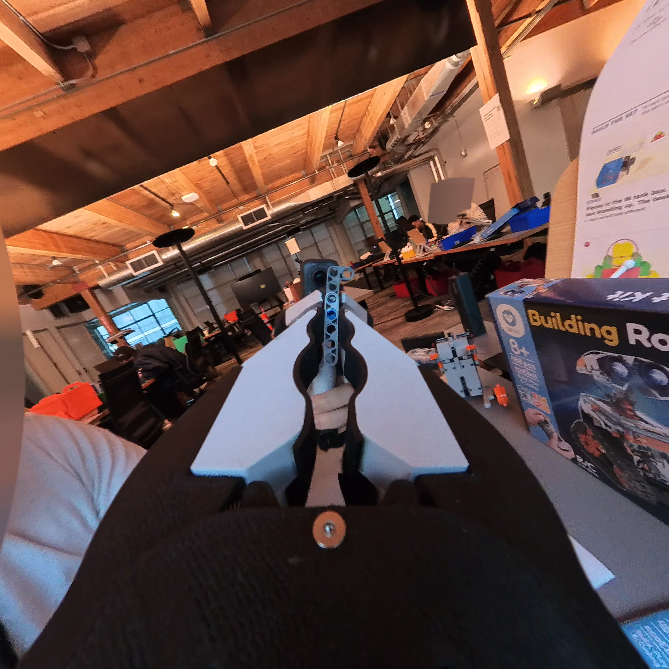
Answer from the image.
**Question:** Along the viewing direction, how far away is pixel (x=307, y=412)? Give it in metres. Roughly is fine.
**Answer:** Roughly 0.08m.

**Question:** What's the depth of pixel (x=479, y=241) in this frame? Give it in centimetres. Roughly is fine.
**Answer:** Roughly 245cm.

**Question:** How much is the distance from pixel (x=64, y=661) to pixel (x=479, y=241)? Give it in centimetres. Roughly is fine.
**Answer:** Roughly 288cm.

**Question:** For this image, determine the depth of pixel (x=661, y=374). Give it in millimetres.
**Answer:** Roughly 204mm.

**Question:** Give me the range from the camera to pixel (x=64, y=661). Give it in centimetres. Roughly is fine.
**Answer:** Roughly 4cm.

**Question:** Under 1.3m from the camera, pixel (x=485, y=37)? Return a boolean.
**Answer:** False

